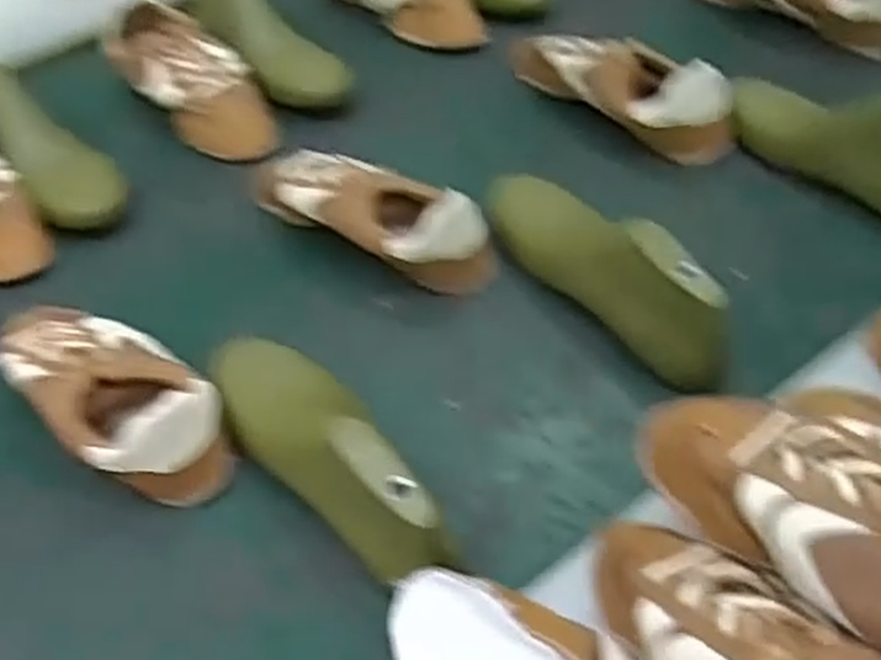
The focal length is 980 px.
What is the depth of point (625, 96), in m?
0.91
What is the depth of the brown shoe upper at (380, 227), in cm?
83.1
